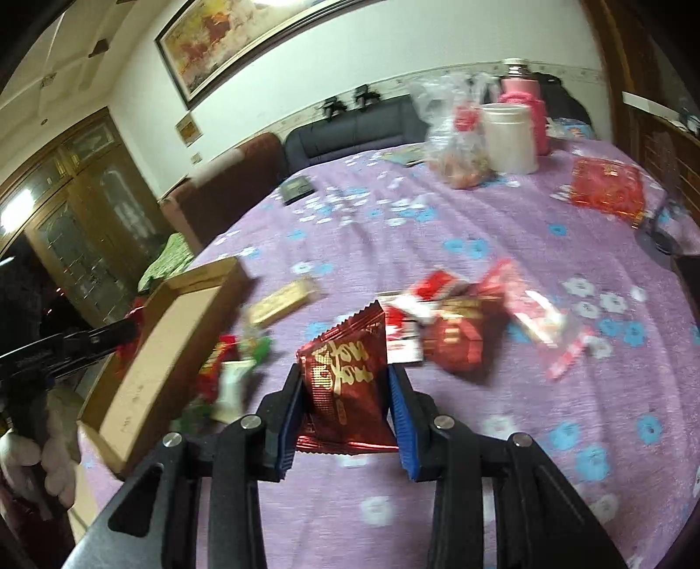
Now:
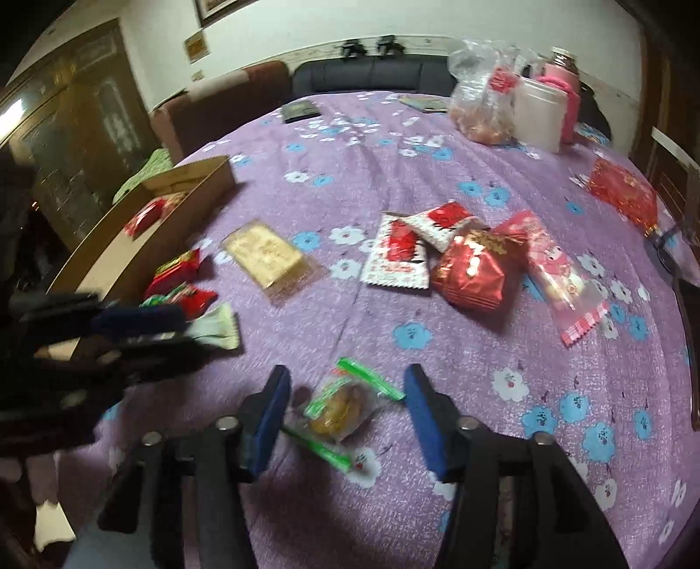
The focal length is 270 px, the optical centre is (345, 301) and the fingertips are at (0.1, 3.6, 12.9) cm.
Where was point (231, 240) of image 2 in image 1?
[255, 338]
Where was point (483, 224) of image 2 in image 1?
[466, 283]
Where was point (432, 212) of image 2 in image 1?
[417, 288]
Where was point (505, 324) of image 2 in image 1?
[489, 376]
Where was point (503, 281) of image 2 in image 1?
[482, 341]
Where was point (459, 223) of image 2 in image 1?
[441, 292]
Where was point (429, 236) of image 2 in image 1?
[417, 312]
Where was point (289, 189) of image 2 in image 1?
[297, 281]
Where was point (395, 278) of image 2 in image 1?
[391, 356]
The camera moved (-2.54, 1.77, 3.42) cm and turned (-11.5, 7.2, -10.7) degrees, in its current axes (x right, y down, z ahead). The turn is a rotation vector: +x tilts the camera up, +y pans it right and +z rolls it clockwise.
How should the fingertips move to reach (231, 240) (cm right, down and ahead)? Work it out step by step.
In image 1: (255, 338)
Lens distortion: too large to triangulate
Depth by eye ≈ 20.3 cm
Right of the camera ≈ -9.3 cm
Down from the camera ≈ -5.1 cm
Offset = (right, down, depth) - fingertips = (-9.3, -5.1, 20.3) - (0.1, 3.6, 12.9) = (-9.4, -8.7, 7.4) cm
Between the fingers? no
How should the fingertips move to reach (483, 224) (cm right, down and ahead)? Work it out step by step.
In image 1: (466, 283)
Lens distortion: too large to triangulate
Depth by eye ≈ 16.9 cm
Right of the camera ≈ 9.9 cm
Down from the camera ≈ -5.5 cm
Offset = (right, down, depth) - fingertips = (9.9, -5.5, 16.9) - (0.1, 3.6, 12.9) = (9.8, -9.1, 4.0) cm
Between the fingers? no
